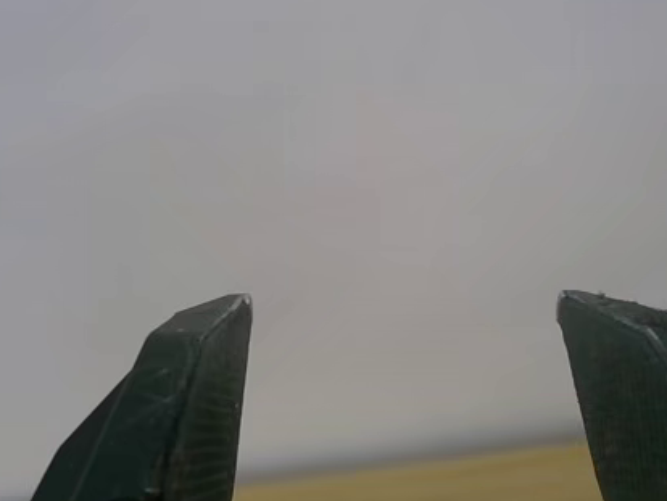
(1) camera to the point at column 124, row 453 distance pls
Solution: Roughly 6.2 cm from the viewpoint.
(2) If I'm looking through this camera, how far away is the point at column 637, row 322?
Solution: Roughly 7.6 cm.
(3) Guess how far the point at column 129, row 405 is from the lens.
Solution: Estimated at 6.8 cm.
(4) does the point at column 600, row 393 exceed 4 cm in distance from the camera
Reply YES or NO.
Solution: YES
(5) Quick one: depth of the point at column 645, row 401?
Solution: I'd estimate 7.1 cm.
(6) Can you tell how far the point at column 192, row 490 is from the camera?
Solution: Approximately 6.7 cm.
